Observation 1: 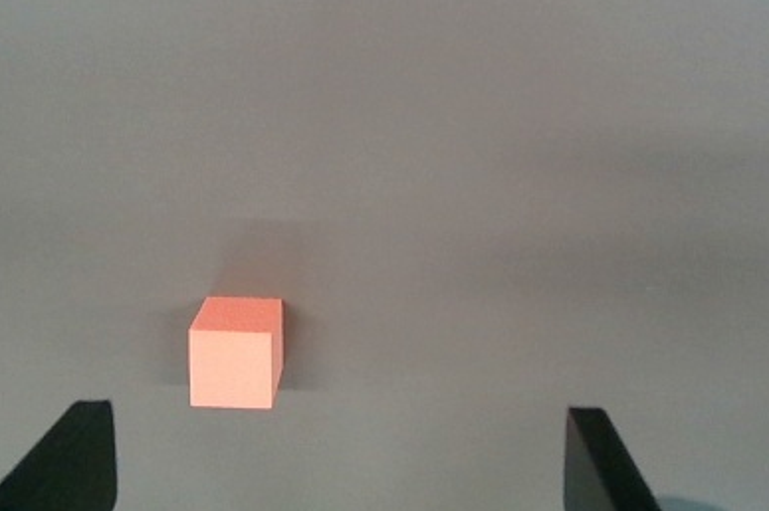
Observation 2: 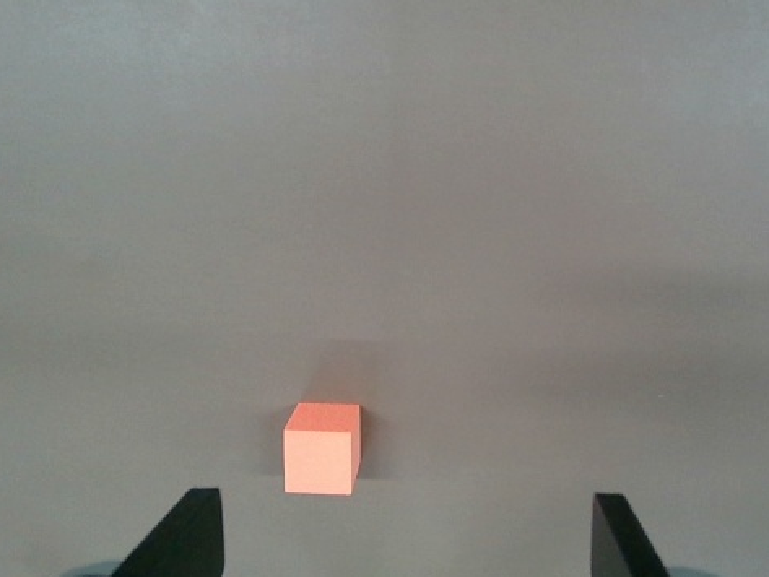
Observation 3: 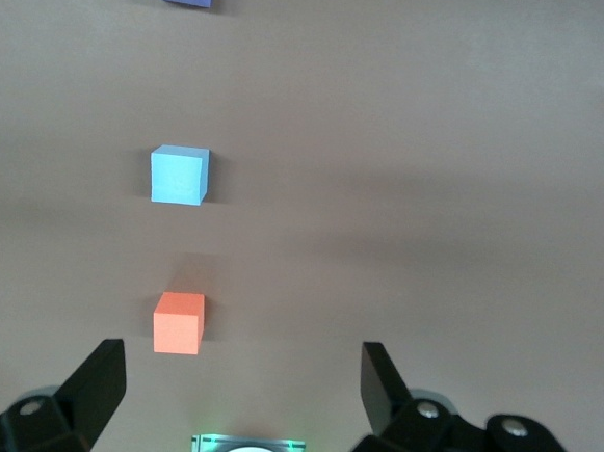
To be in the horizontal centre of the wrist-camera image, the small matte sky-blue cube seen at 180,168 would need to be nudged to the right.
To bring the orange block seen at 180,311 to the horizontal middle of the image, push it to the right.
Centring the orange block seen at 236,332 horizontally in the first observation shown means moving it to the right.
